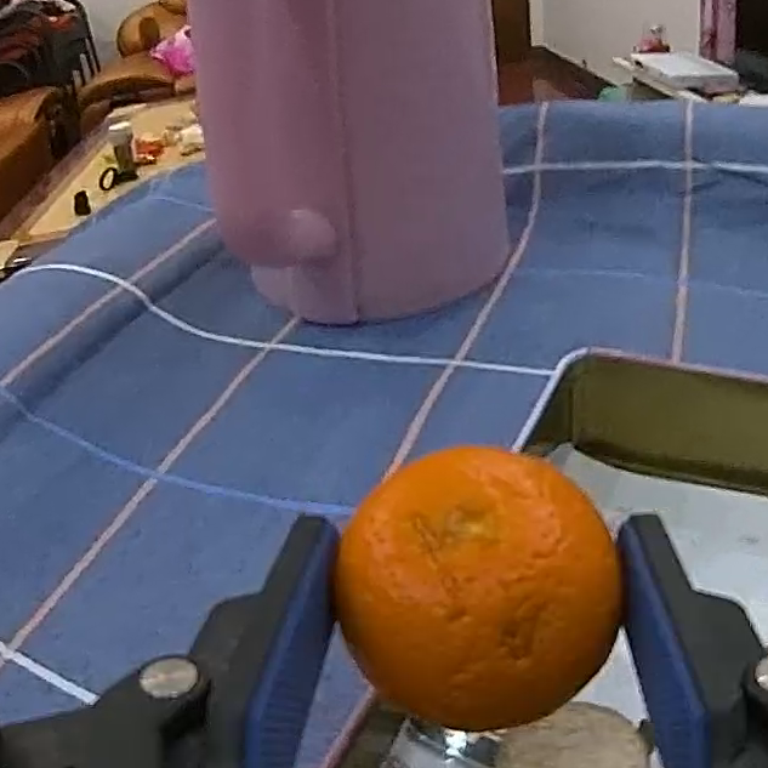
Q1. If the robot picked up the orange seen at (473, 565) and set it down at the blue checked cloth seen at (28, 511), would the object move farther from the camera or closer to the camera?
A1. farther

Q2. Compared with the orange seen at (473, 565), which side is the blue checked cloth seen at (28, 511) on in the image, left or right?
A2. left

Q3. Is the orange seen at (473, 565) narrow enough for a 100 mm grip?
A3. yes

